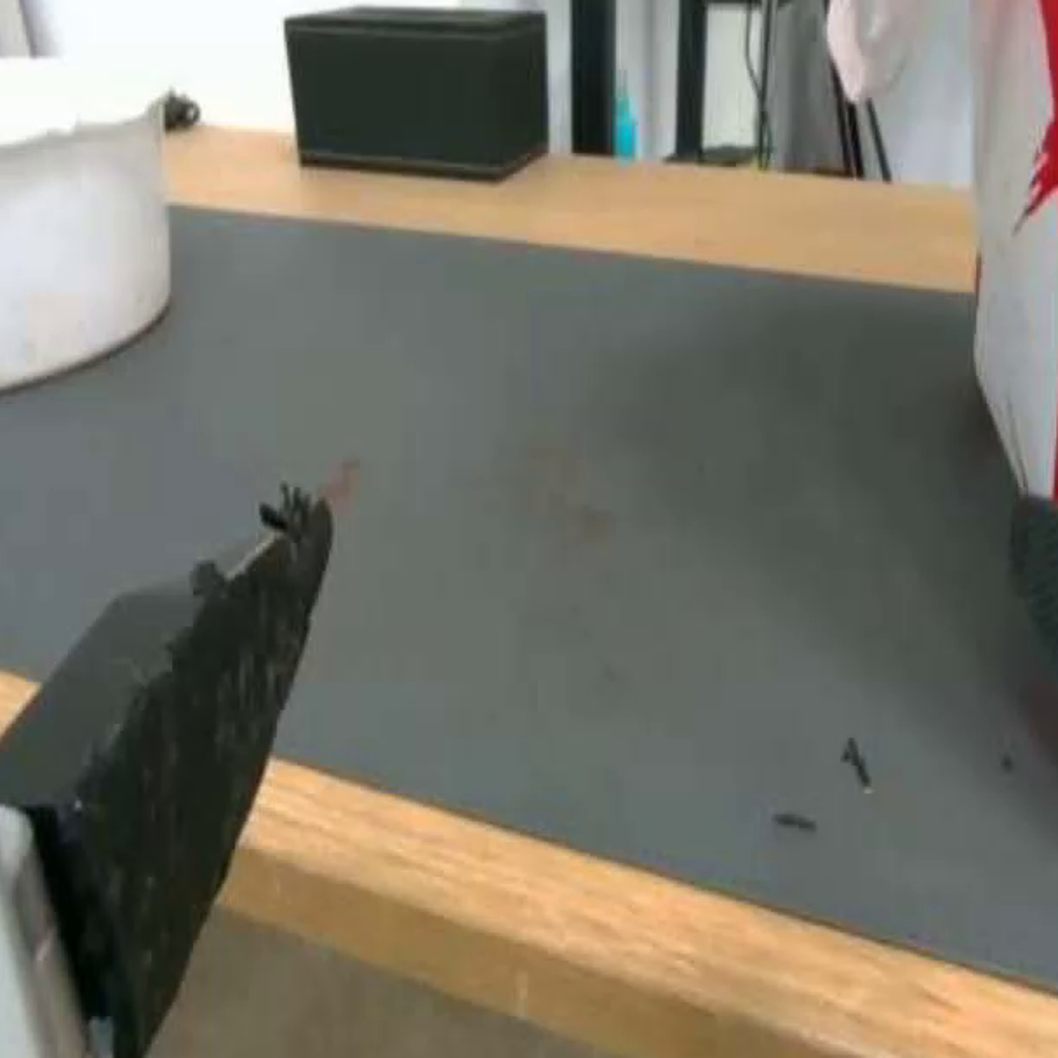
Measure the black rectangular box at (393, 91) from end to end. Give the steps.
Real size: about 22.5 cm
Endpoints: (293, 89), (547, 96)
Apparent size = sqrt((547 - 293)^2 + (96 - 89)^2) = 254 px
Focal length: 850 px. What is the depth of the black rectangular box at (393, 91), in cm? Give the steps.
Distance from the camera = focal length * real size / apparent size = 850 * 22.5 / 254 = 75.3 cm
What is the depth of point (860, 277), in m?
0.539
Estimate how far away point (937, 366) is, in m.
0.435
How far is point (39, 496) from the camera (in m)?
0.346
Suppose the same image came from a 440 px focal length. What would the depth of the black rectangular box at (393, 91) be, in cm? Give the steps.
Distance from the camera = focal length * real size / apparent size = 440 * 22.5 / 254 = 39.0 cm
